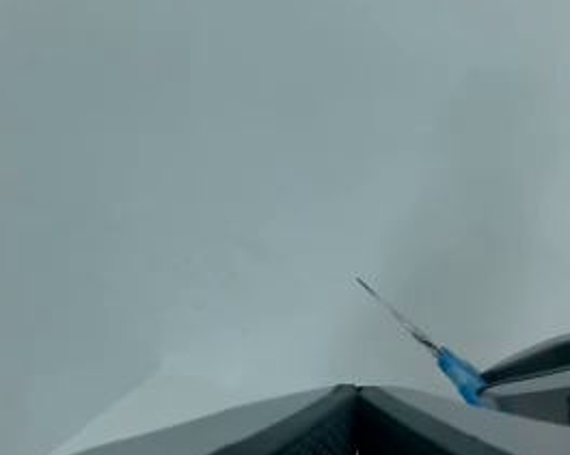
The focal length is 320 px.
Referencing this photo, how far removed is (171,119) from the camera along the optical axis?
2.092ft

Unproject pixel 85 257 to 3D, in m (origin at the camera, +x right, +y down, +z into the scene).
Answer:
(-0.426, 0.062, 0.663)

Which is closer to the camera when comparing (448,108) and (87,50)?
(448,108)

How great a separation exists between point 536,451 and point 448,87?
2.182ft

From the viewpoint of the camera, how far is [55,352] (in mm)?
679

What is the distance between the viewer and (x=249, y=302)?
61.8 cm

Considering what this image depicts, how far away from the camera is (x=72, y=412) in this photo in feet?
2.225

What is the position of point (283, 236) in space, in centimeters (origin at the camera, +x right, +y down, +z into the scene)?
(-0.2, 1.6, 60.8)

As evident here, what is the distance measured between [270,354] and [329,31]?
0.652 m

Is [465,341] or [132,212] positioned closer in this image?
[465,341]

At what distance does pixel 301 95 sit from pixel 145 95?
322mm

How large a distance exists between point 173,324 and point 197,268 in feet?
0.416

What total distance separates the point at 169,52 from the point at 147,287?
0.483 metres

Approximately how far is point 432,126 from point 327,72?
0.758 feet

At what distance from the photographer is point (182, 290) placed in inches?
25.03

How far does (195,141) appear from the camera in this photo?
2.070ft

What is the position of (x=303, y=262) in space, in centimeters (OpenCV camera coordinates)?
(3.3, 6.4, 60.3)

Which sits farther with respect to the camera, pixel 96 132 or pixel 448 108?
pixel 96 132

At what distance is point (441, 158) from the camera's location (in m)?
0.565

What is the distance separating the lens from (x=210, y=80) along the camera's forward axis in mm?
628

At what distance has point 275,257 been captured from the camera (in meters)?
0.610
